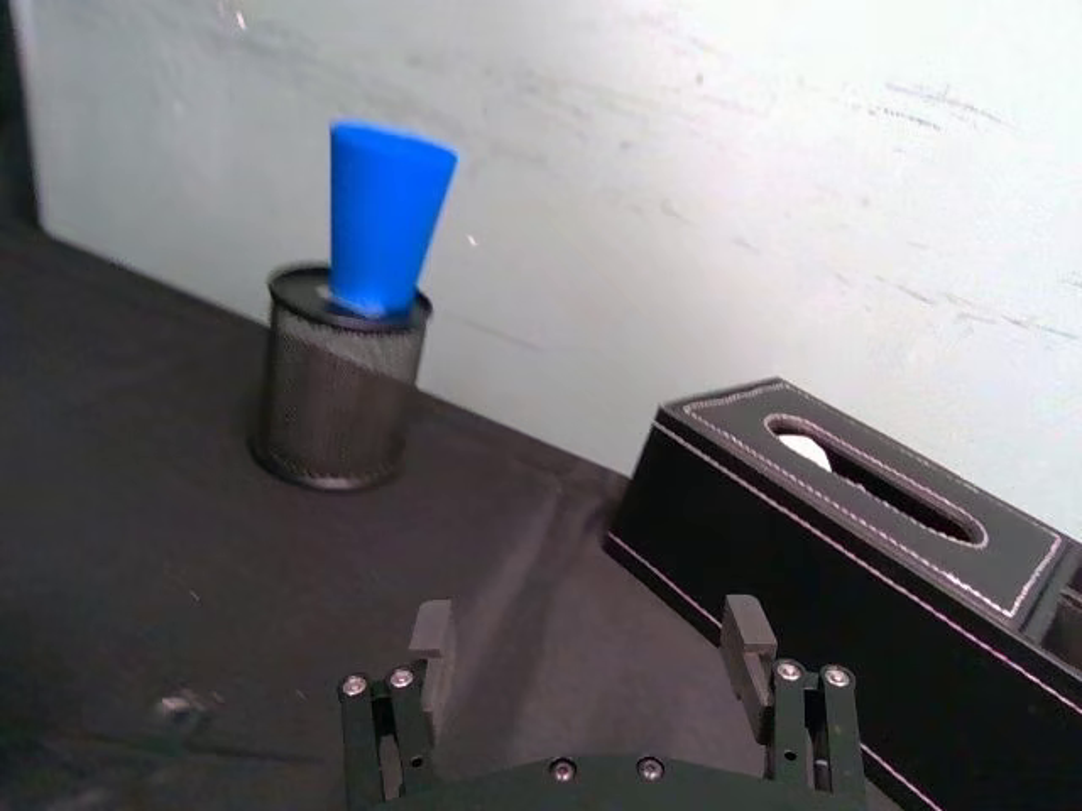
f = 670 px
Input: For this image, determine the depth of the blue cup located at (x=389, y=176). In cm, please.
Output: 30.8 cm
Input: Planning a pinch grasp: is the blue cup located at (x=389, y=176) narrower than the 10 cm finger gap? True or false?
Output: True
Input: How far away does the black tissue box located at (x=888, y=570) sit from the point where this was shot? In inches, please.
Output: 10.3 in
